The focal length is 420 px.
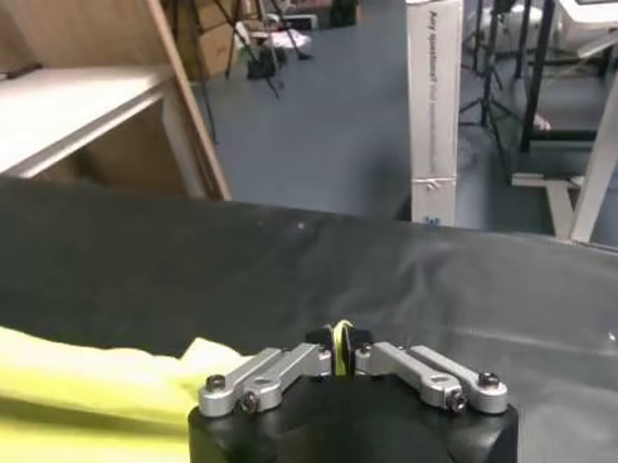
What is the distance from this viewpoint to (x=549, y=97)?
2439 mm

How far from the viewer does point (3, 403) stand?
0.293m

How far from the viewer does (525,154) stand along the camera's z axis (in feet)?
6.231

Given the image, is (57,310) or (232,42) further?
(232,42)

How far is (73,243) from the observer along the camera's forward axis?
494 millimetres

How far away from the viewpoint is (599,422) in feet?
0.807

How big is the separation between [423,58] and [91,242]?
76.0 centimetres

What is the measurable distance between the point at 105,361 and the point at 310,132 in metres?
2.348

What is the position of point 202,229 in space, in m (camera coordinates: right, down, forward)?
(-0.121, -0.002, 0.475)

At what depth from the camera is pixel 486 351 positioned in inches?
11.65

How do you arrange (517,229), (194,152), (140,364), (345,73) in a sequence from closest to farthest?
(140,364) → (194,152) → (517,229) → (345,73)

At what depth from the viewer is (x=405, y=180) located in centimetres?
194.9

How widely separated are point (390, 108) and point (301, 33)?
7.955 feet

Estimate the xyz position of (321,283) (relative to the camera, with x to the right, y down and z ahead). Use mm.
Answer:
(12, 47, 377)

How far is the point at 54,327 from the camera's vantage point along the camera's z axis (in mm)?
387

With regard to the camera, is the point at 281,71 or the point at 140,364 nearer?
the point at 140,364

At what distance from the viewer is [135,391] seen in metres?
0.277

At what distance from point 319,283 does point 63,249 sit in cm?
31.6

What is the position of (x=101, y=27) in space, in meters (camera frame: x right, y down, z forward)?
(-0.678, -0.668, 1.371)

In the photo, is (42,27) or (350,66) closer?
(42,27)

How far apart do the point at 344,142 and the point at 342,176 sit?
14.44 inches

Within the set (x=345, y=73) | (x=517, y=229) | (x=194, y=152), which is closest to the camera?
(x=194, y=152)

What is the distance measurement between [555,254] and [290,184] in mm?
1780
